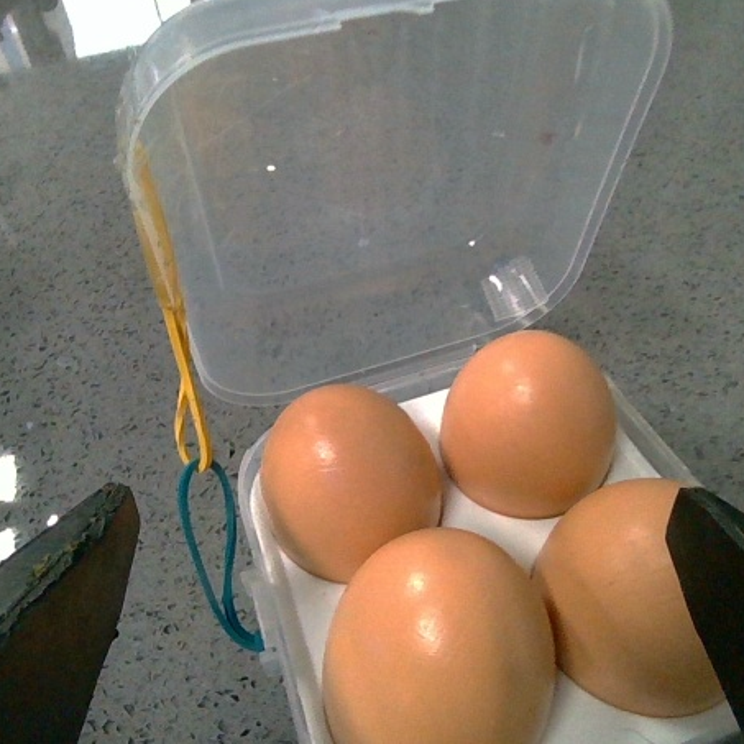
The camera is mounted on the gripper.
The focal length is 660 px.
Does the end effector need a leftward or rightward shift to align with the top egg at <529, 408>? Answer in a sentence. Relative to the gripper, the top egg at <529, 408> is on the right.
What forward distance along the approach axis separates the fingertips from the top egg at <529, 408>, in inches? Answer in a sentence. The remaining forward travel before the fingers are even with the top egg at <529, 408> is 1.7 in.
